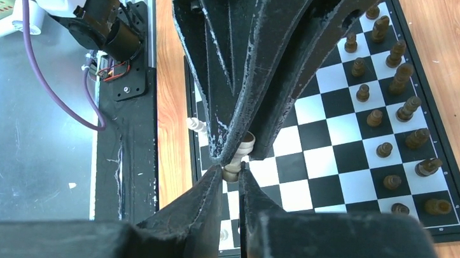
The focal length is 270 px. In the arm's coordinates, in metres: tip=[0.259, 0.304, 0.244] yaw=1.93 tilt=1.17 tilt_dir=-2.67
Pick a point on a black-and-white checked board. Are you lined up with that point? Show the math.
Black-and-white checked board: pixel (320, 175)
Where the gripper would land, going straight down: (230, 173)
Error right in the picture ≈ 0.046 m
Error up in the picture ≈ 0.025 m
Picture right, in the arm's axes = (cos(yaw), sin(yaw)) = (cos(1.93), sin(1.93)) = (-0.352, 0.936)
Picture up, in the arm's axes = (-sin(yaw), cos(yaw)) = (-0.936, -0.352)
Move = error right × picture right + error up × picture up = 0.046 × (-0.352, 0.936) + 0.025 × (-0.936, -0.352) = (-0.040, 0.034) m
New position = tip + move = (0.259, 0.304) + (-0.040, 0.034) = (0.219, 0.338) m
Distance to move = √((-0.040)² + 0.034²) = 0.052 m
Lined up (within 0.02 m)? 0.052 ≥ 0.02, so no
